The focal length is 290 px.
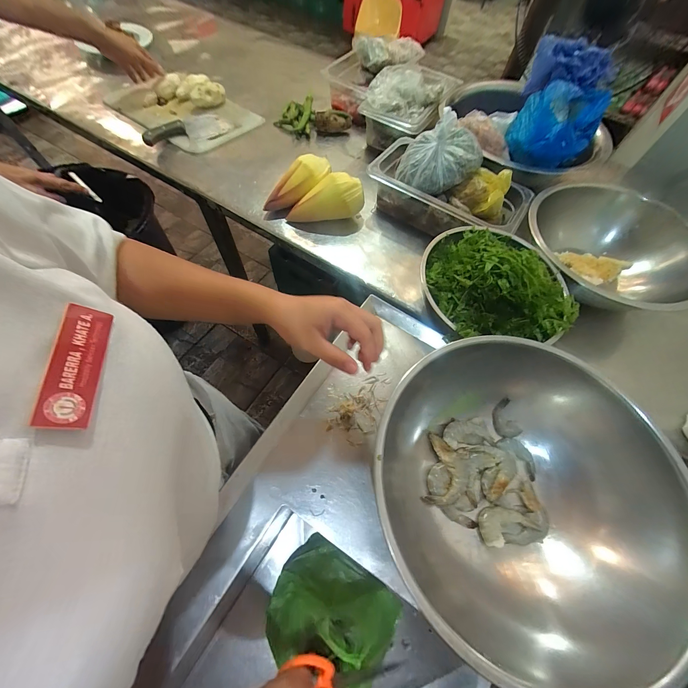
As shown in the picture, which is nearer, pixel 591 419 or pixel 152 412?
pixel 152 412

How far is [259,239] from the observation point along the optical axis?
181.4cm

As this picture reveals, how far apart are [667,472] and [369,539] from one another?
29.7 cm

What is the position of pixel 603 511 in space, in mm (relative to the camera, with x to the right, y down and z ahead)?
(256, 165, 287)

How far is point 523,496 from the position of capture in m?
0.374

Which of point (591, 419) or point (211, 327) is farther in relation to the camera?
point (211, 327)

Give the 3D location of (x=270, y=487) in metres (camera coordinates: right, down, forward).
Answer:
(-0.092, 0.179, 0.363)

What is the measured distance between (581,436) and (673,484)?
0.070 metres

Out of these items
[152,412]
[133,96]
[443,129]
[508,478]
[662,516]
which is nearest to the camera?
[152,412]

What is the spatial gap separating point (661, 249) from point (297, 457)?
2.488ft

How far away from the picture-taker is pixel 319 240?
2.129 feet

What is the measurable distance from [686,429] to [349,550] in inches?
22.87

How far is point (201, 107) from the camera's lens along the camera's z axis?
2.638 ft

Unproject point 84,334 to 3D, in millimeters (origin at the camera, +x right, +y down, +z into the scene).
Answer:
(-145, -5, 162)

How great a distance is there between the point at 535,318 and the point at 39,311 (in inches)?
21.20

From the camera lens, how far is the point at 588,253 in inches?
25.57

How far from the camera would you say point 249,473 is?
0.366m

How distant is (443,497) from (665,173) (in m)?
1.322

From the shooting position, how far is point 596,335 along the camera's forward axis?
0.636 m

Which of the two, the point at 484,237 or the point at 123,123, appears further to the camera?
the point at 123,123

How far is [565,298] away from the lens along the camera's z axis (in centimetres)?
47.4

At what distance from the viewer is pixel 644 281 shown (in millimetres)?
564

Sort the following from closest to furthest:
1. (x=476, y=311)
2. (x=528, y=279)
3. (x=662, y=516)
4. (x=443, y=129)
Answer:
(x=662, y=516) < (x=528, y=279) < (x=476, y=311) < (x=443, y=129)
